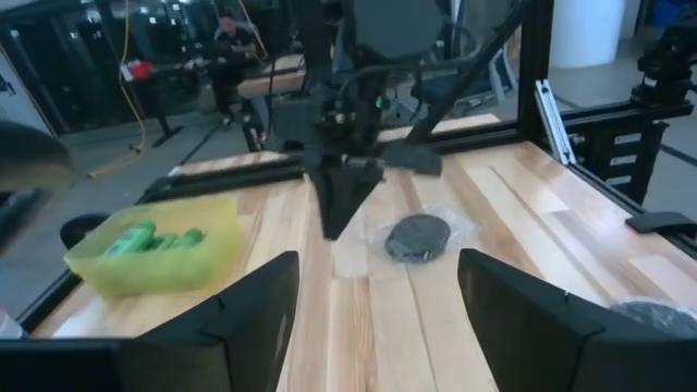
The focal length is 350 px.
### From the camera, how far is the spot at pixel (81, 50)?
About 4052mm.

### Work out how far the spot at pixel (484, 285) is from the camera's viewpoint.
About 90mm.

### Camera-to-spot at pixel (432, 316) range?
About 339mm.

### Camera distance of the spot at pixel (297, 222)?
About 537mm.

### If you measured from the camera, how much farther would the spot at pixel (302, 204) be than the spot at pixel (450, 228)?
About 129mm.

